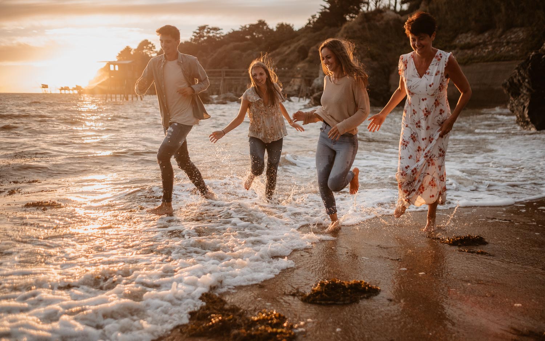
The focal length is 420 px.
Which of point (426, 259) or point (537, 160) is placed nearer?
point (426, 259)

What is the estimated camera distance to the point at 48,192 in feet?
20.2

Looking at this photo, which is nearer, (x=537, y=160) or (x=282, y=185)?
(x=282, y=185)

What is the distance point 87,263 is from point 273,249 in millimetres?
1560

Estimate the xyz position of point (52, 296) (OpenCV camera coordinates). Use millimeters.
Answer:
(-1458, 837, 2807)

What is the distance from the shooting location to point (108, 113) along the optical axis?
2911cm

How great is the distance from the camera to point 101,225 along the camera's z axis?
4.53 meters

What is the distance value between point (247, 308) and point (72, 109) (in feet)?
112

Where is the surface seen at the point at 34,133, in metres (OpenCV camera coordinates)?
(-8.39, -1.31, 14.92)

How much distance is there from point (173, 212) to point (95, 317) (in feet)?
8.56

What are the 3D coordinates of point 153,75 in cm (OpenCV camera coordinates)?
(-148, -119, 527)

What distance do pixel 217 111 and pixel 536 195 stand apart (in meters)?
25.2

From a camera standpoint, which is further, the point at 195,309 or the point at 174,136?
the point at 174,136

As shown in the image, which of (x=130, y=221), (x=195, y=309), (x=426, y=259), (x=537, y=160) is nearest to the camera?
(x=195, y=309)

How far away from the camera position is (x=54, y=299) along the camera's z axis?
2.78 m

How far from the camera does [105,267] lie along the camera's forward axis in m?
3.31

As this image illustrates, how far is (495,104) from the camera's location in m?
27.0

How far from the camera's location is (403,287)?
3.07 metres

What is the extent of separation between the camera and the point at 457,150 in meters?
10.9

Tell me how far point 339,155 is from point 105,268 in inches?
95.6

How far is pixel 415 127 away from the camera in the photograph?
4262 mm

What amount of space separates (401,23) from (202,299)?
42911 mm

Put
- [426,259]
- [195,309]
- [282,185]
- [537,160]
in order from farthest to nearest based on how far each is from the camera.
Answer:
1. [537,160]
2. [282,185]
3. [426,259]
4. [195,309]
